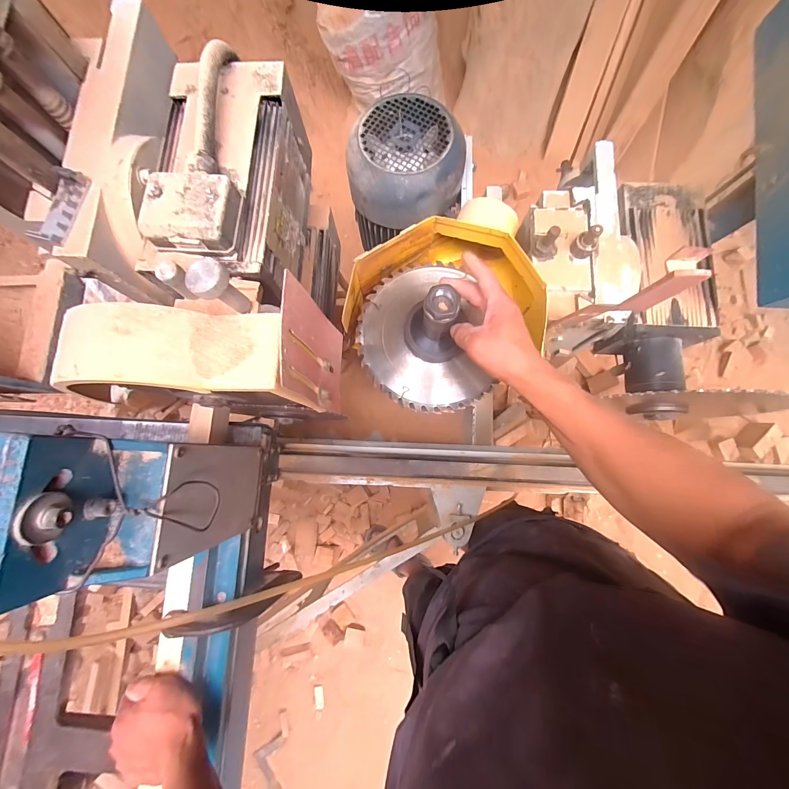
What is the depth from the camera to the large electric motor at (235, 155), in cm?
42.4
